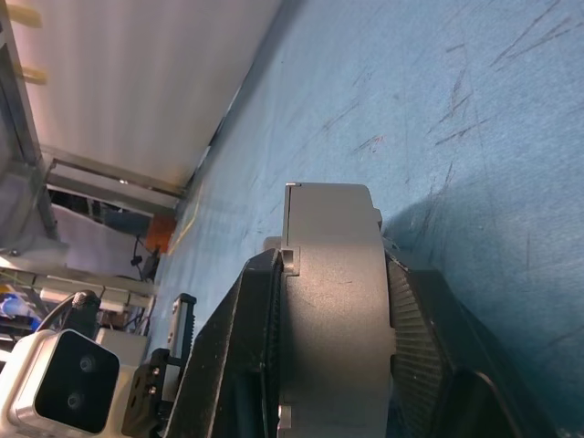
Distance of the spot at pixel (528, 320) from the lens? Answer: 9.2 cm
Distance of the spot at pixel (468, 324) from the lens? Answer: 6.6 cm
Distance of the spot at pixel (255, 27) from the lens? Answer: 57.5 cm
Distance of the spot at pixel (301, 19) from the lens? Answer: 39.2 cm
